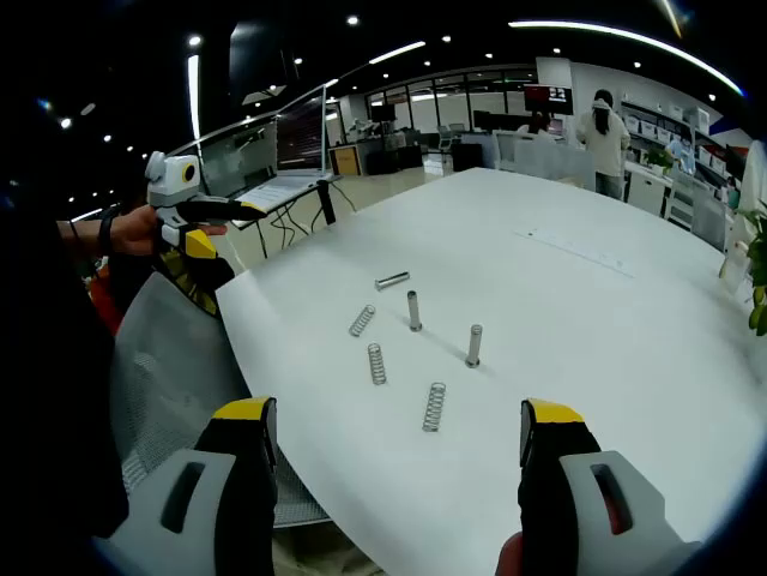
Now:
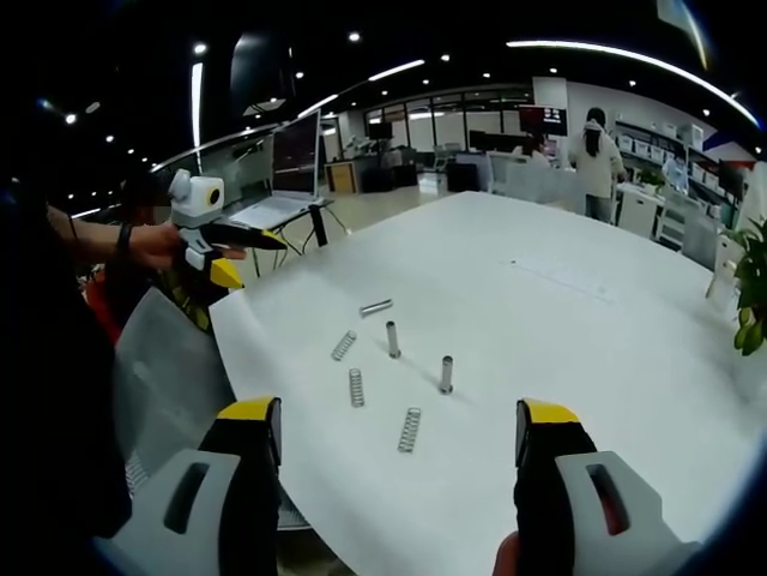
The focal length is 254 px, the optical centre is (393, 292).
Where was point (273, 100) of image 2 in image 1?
[273, 87]
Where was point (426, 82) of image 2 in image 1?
[427, 63]
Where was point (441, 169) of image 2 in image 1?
[446, 150]
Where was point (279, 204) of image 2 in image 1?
[285, 183]
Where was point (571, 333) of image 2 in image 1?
[592, 304]
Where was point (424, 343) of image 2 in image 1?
[445, 316]
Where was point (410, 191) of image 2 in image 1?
[416, 172]
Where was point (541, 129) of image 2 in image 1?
[546, 108]
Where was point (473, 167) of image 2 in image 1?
[479, 147]
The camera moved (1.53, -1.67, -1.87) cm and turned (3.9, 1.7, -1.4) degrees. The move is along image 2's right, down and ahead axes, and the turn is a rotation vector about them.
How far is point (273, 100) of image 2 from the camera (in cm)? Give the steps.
In image 1: (273, 87)
Lens distortion: too large to triangulate
Depth by eye ≈ 382.4 cm
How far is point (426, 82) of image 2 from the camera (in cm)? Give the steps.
In image 1: (427, 63)
Lens distortion: too large to triangulate
Depth by eye ≈ 431.1 cm
